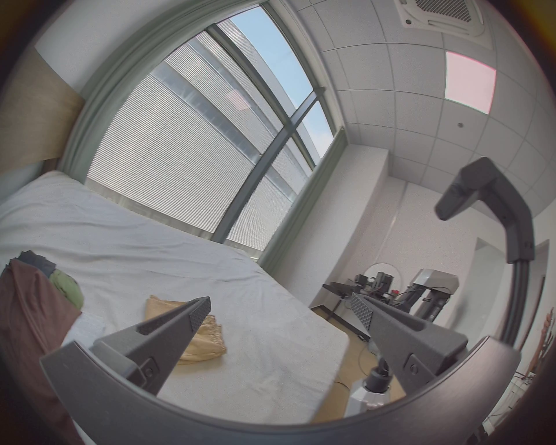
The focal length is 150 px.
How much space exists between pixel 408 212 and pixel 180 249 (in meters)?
3.37

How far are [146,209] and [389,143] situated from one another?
334.2 centimetres

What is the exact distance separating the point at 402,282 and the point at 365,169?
1986mm

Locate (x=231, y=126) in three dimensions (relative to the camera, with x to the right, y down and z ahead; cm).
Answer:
(-45.5, -94.3, 127.0)

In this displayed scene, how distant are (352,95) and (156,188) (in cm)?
265.6

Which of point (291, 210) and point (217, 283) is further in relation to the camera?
point (291, 210)

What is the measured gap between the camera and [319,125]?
6.951ft

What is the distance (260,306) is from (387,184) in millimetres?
3212

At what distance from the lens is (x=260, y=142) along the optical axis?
1.59m

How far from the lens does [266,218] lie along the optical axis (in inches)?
77.12

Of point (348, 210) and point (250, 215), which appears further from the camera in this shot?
point (348, 210)

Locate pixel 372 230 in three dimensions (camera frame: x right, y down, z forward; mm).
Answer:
(1734, 136, 2461)

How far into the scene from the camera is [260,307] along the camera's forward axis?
0.81m

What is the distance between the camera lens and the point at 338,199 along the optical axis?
2.25 m

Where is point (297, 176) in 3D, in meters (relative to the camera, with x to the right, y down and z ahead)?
(0.276, -0.672, 2.079)

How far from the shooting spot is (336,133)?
2303 millimetres

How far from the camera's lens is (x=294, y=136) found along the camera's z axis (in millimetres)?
1833

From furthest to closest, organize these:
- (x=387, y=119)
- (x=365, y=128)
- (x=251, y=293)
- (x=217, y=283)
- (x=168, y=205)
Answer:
(x=365, y=128)
(x=387, y=119)
(x=168, y=205)
(x=251, y=293)
(x=217, y=283)

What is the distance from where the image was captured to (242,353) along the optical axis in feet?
1.37

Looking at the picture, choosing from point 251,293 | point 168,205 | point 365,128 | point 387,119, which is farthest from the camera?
point 365,128

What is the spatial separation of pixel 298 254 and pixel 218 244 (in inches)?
47.76

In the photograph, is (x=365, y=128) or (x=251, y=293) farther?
(x=365, y=128)

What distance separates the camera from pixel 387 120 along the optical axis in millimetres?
1610
